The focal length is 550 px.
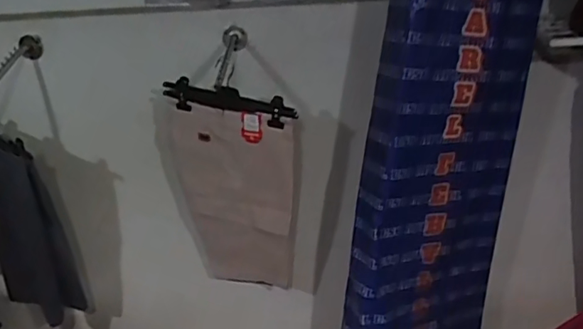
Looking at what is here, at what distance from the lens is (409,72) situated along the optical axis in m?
1.064

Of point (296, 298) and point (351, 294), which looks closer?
point (351, 294)

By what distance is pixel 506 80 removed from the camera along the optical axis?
1.135m

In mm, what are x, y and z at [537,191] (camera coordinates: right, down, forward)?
(614, 68, 1381)

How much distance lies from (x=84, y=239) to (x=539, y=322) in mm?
1329

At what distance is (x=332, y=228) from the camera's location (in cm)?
141.7

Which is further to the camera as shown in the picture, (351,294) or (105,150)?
(105,150)

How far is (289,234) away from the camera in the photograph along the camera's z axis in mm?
1411

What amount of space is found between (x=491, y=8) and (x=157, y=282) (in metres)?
1.155

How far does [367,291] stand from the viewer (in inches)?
48.90

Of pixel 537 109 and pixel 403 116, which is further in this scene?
pixel 537 109

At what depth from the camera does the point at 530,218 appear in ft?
4.623

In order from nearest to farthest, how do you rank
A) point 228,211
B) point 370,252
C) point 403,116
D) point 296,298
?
point 403,116
point 370,252
point 228,211
point 296,298

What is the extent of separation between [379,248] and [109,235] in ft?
2.635

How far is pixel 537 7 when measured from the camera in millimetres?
1068

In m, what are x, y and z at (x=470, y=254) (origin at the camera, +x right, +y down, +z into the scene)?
(0.440, 0.221, 1.359)

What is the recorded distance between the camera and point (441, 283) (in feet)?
4.427

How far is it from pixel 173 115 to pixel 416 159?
1.929 feet

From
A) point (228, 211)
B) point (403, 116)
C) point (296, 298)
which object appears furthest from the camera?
point (296, 298)

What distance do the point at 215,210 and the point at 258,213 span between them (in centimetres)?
11.6

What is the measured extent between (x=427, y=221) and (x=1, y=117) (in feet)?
3.814

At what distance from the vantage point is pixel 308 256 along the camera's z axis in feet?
4.828

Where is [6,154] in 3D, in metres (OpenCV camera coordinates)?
(-0.657, -0.022, 1.271)
